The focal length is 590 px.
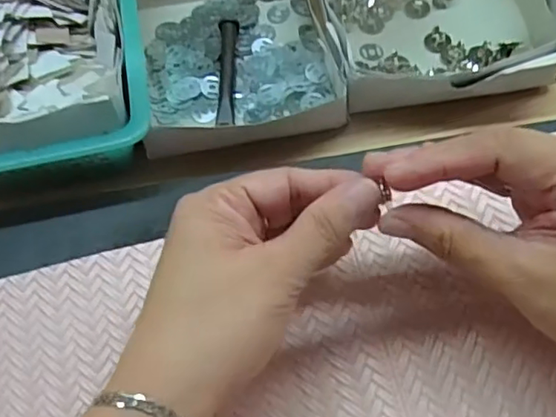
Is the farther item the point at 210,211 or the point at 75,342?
the point at 75,342

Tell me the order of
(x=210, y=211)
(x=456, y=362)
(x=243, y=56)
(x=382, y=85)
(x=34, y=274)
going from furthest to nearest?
1. (x=243, y=56)
2. (x=382, y=85)
3. (x=34, y=274)
4. (x=456, y=362)
5. (x=210, y=211)

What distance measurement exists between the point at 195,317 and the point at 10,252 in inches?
6.26

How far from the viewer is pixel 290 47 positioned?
0.40 metres

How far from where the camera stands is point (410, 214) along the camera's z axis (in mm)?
235

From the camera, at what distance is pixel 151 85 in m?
0.39

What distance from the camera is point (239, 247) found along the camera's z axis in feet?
0.76

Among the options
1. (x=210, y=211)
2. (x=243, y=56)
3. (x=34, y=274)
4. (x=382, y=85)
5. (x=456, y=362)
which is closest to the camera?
(x=210, y=211)

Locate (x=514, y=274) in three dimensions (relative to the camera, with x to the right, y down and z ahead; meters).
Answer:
(0.091, 0.026, 0.225)

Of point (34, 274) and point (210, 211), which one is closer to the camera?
point (210, 211)

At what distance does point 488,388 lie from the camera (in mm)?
269

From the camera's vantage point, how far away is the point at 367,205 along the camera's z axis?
23.6 cm

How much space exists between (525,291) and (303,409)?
0.368ft

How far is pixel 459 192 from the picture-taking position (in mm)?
249

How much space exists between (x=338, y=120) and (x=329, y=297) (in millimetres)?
126

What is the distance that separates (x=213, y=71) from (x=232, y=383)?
23.5cm

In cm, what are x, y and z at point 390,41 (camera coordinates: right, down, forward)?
(7.6, -11.3, 39.7)

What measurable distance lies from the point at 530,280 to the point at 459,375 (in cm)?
7.2

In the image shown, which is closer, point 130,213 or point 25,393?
point 25,393

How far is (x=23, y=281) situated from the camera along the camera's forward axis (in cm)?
30.9

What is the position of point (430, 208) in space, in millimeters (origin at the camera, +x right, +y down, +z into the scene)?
(61, 0, 235)

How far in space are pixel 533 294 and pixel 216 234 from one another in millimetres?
124

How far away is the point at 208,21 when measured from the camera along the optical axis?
0.41 m
